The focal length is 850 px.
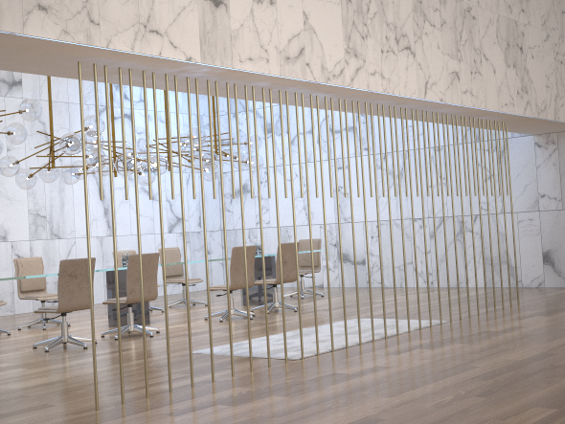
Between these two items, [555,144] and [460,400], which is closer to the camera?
[460,400]

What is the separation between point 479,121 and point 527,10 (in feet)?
6.31

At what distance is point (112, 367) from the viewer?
308 inches

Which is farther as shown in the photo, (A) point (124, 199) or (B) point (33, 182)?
(A) point (124, 199)

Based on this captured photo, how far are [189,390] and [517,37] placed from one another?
719cm

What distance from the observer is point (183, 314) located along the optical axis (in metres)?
12.7

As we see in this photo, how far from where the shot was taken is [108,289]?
37.5 feet

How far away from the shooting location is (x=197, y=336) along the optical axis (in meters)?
9.87

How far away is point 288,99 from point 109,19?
3.09 metres

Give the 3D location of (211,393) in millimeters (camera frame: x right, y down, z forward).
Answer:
(-529, 1346, 6277)

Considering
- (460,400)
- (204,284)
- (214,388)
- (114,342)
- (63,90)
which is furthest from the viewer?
(204,284)

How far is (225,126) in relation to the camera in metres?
18.3

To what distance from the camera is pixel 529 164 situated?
14.3m

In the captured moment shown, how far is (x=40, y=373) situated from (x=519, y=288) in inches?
356

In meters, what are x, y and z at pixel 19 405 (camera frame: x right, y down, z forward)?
(-1.94, 1.43, 6.16)

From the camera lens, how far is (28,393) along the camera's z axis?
661 cm

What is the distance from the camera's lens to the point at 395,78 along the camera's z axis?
29.0ft

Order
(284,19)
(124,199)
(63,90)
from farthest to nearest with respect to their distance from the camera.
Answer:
(124,199), (63,90), (284,19)

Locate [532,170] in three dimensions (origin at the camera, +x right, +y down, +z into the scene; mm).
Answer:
(4089, -678, 14254)

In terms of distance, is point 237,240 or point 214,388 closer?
point 214,388

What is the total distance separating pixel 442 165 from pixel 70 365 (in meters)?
8.97

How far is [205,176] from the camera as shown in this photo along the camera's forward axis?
41.3 feet

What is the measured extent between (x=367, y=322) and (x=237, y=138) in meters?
3.98
